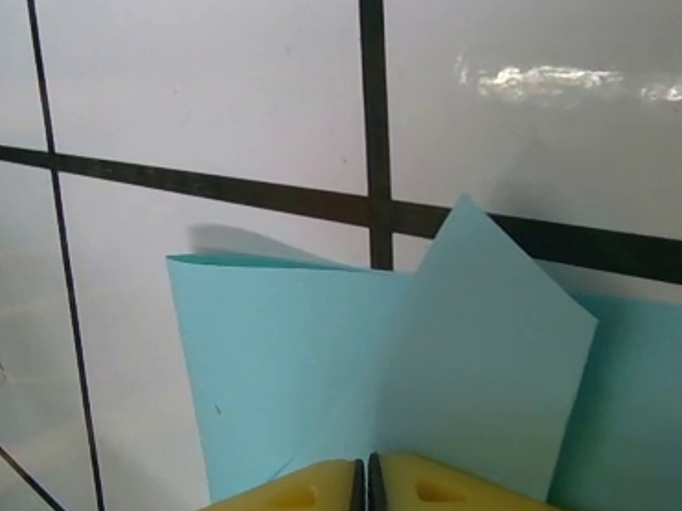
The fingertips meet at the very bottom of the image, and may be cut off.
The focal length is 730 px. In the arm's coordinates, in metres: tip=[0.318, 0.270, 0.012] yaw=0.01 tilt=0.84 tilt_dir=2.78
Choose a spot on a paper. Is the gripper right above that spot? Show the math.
Paper: at (282, 348)
Spot straight below the gripper: (393, 481)
Offset right in the picture ≈ -0.020 m
Offset up in the picture ≈ 0.014 m
Picture right, in the arm's axes = (cos(yaw), sin(yaw)) = (cos(0.01), sin(0.01)) = (1.000, 0.010)
Picture up, in the arm's axes = (-sin(yaw), cos(yaw)) = (-0.010, 1.000)
Move = offset right * picture right + offset up * picture up = -0.020 * (1.000, 0.010) + 0.014 * (-0.010, 1.000) = (-0.020, 0.014) m
Target = tip + move = (0.318, 0.270) + (-0.020, 0.014) = (0.298, 0.284) m
Distance to move = sqrt((-0.020)^2 + 0.014^2) = 0.024 m
Lined up (within 0.02 m)? 0.024 >= 0.02, so no
